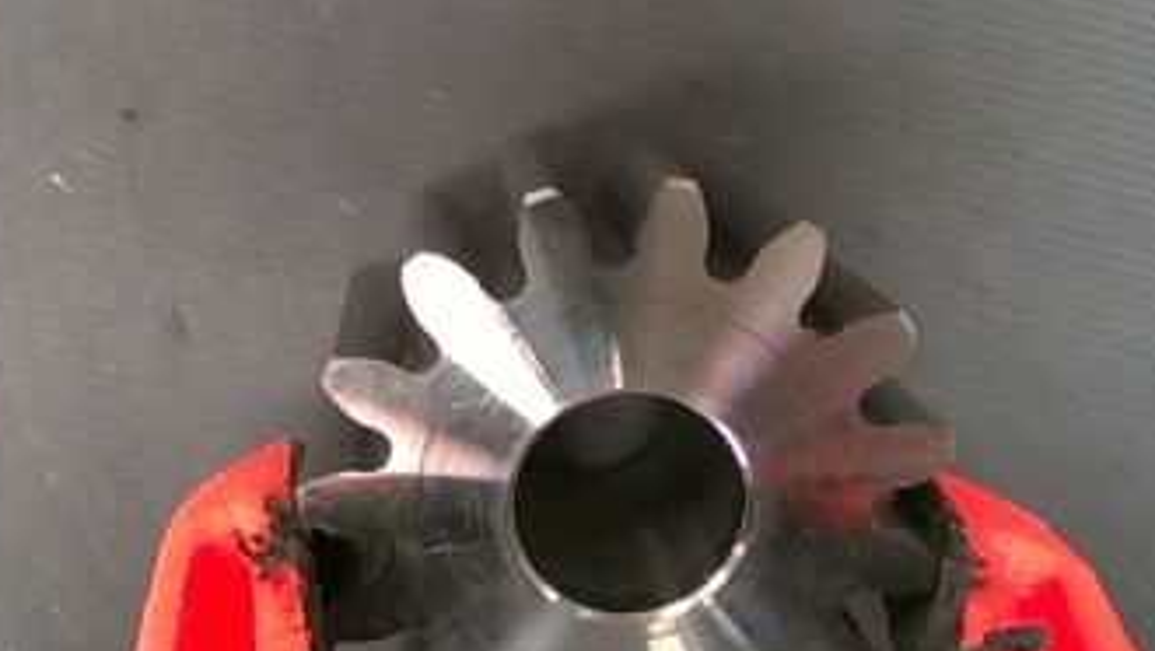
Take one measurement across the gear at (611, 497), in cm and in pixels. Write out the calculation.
Physical size ≈ 3.4 cm
Opposite edges: (400, 593), (895, 370)
Size in pixels = sqrt((895 - 400)^2 + (593 - 370)^2) = 543 px
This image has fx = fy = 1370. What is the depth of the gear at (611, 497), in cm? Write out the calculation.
Depth = focal length * physical size / size in pixels = 1370 * 3.4 / 543 = 8.6 cm
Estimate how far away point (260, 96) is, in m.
0.11
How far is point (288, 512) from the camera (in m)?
0.09
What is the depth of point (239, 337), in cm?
10.9
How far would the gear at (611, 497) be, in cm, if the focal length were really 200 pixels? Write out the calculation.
Depth = focal length * physical size / size in pixels = 200 * 3.4 / 543 = 1.3 cm
